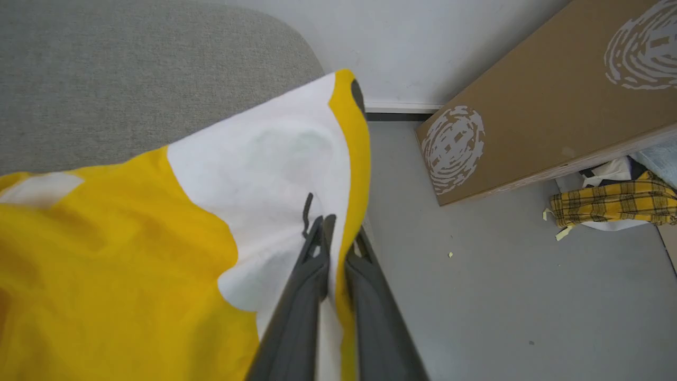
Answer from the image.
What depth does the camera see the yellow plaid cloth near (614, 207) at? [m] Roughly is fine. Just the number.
0.74

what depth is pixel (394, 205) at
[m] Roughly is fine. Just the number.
0.67

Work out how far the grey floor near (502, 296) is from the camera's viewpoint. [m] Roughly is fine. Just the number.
0.69

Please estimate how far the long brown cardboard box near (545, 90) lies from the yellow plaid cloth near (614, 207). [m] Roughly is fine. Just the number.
0.58

